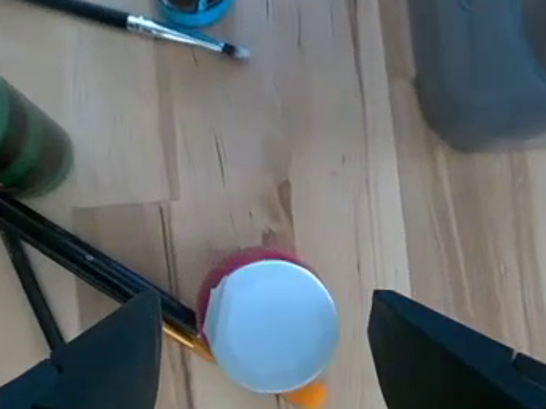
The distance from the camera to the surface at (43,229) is 19 centimeters.
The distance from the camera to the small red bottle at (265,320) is 10 centimeters.
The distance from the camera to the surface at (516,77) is 14 centimeters.
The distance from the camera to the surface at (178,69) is 21 centimeters.
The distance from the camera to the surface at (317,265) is 20 centimeters.
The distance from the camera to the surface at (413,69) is 22 centimeters.
